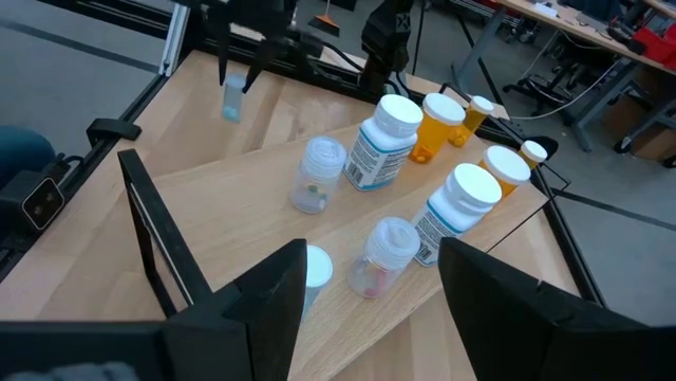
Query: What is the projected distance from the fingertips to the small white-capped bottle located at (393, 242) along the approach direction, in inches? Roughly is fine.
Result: About 4 inches, forward only.
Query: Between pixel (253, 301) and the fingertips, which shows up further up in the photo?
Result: The fingertips are further up in the photo.
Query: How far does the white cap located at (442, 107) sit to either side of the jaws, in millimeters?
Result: It's 93 millimeters right.
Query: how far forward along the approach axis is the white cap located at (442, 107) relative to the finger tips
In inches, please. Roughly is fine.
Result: 10 inches in the pointing direction.
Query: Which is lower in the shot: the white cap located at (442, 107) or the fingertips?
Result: In the shot, the fingertips appear lower than the white cap located at (442, 107).
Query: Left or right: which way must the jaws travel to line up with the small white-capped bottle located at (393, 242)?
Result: I'd say right.
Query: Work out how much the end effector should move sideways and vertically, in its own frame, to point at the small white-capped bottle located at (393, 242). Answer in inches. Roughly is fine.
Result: You'd move 1 inch right and 2 inches down.
